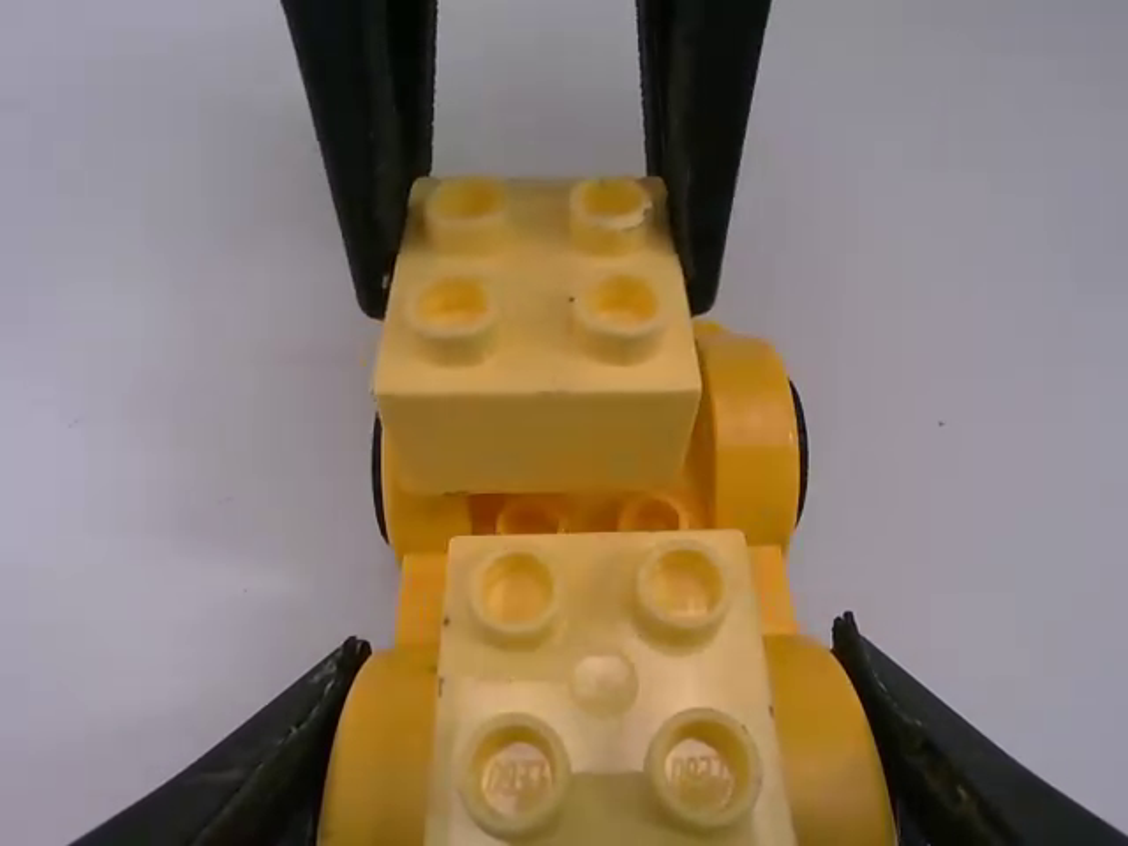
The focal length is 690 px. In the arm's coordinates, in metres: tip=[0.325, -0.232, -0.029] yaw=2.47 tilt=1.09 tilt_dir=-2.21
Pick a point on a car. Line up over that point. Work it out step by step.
Car: at (753, 432)
Spot straight below the gripper: (582, 679)
Offset right in the picture ≈ 0.025 m
Offset up in the picture ≈ 0.026 m
Picture right, in the arm's axes = (cos(yaw), sin(yaw)) = (cos(2.47), sin(2.47)) = (-0.783, 0.622)
Picture up, in the arm's axes = (-sin(yaw), cos(yaw)) = (-0.622, -0.783)
Move = offset right × picture right + offset up × picture up = 0.025 × (-0.783, 0.622) + 0.026 × (-0.622, -0.783) = (-0.036, -0.005) m
Target = tip + move = (0.325, -0.232) + (-0.036, -0.005) = (0.289, -0.237) m
Length of the move = √((-0.036)² + (-0.005)²) = 0.036 m
Lined up before the move (within 0.02 m)? 0.036 ≥ 0.02, so no
